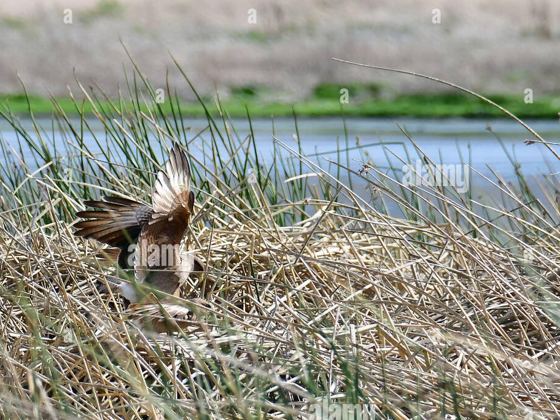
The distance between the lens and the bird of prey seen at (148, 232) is 284 cm.
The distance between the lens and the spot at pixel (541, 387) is 285 cm.
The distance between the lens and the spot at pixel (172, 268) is 290 cm.
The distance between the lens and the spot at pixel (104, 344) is 298 cm.
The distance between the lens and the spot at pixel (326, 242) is 352 cm.
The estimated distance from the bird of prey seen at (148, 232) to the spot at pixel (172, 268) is 12 cm.
